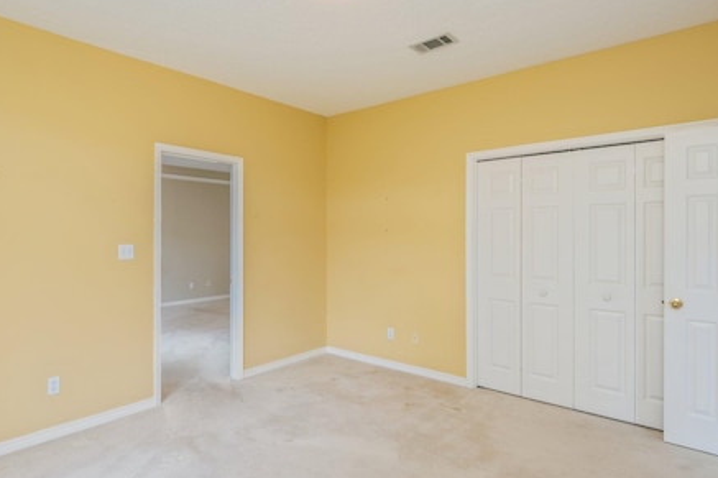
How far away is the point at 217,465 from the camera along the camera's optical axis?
255cm

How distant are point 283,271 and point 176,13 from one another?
271 cm

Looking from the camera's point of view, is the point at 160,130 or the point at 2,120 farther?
the point at 160,130

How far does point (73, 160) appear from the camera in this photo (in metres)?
2.95

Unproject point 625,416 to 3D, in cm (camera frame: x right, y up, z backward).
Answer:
(199, -136, -351)

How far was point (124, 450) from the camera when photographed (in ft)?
8.74

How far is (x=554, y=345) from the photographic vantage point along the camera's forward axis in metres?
3.84

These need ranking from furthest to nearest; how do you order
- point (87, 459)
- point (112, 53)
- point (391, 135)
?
point (391, 135), point (112, 53), point (87, 459)

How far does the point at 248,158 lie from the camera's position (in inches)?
169

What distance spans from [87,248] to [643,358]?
4.26 meters

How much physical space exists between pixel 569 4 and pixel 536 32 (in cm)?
36

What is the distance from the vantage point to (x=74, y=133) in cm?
297

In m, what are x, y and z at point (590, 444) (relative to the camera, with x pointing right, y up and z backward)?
(1.55, -1.41, -3.11)

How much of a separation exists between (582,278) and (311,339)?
2840 mm

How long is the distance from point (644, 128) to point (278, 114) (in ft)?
10.6

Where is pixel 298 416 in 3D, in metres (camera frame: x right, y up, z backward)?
(-0.51, -1.42, -3.35)

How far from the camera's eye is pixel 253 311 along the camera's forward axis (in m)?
4.34

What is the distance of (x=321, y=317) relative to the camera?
519cm

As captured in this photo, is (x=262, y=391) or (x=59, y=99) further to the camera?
(x=262, y=391)

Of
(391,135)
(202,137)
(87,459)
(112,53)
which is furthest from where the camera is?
(391,135)

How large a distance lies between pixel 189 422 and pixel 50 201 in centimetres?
193

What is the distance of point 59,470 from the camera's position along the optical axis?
2383mm

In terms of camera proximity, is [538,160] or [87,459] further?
[538,160]
